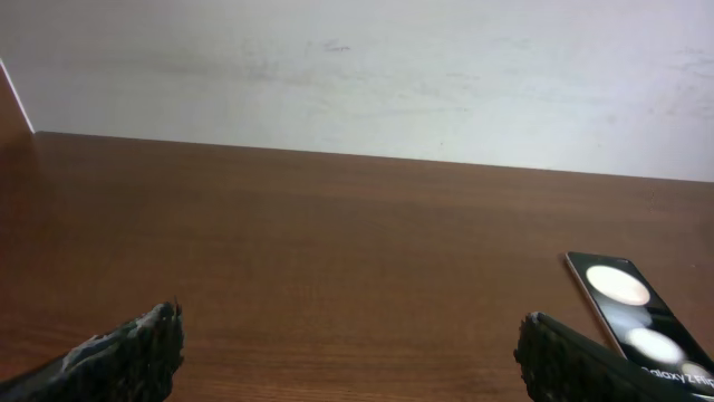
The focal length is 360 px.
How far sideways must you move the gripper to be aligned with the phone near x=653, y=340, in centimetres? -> Right by 26.1 cm.
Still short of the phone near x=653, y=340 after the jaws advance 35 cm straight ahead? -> No.
